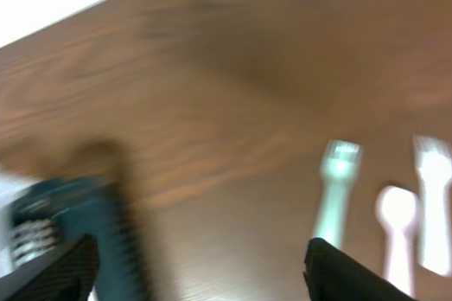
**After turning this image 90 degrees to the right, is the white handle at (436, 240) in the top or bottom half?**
bottom

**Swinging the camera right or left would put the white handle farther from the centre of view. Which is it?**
left

